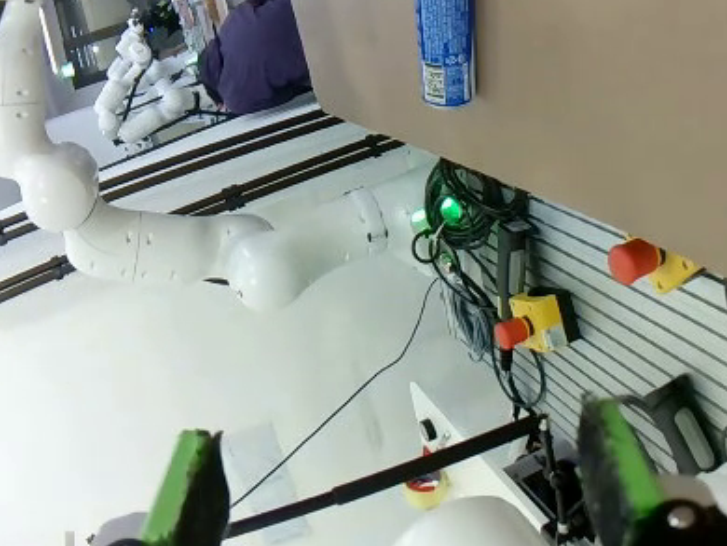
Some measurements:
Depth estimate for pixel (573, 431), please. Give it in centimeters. 99.9
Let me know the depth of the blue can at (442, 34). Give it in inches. 22.4
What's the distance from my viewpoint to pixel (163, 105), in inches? 116.8
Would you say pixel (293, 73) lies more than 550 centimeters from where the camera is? No
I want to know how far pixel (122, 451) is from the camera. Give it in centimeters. 170.7
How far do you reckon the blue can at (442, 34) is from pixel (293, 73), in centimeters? 173.3
